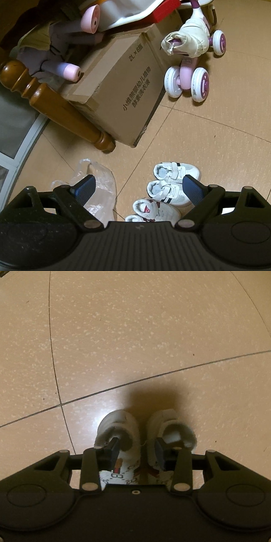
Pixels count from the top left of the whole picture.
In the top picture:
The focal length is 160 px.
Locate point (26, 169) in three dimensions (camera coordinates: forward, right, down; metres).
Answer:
(1.071, -0.893, 0.269)

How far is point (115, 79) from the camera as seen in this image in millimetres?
489

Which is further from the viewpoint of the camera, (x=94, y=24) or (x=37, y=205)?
(x=94, y=24)

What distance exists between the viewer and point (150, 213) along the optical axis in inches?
17.05

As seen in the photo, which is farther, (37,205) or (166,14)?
(166,14)

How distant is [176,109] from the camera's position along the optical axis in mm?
658

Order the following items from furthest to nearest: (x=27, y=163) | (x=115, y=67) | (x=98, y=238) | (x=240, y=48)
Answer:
(x=27, y=163) > (x=240, y=48) > (x=115, y=67) > (x=98, y=238)

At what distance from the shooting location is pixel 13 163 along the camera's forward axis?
1.082m

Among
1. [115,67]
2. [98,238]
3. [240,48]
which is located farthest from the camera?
[240,48]

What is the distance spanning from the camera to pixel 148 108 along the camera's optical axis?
2.191 feet

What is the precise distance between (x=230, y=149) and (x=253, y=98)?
25.3 centimetres

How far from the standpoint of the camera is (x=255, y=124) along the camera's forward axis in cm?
46.2

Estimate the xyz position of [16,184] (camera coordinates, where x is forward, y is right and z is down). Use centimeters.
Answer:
(107.8, -106.2, 42.5)

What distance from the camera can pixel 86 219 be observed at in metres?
0.063

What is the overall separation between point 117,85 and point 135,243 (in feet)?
1.654

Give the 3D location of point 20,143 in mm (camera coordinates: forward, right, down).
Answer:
(1130, -1000, 62)

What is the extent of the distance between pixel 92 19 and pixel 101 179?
0.616 m

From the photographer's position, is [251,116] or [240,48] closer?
[251,116]

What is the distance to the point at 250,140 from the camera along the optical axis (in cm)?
44.9

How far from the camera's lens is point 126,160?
65.3 centimetres

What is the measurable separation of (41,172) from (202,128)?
100.6 centimetres

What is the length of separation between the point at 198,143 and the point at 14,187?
4.884 ft

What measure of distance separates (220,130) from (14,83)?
0.688m
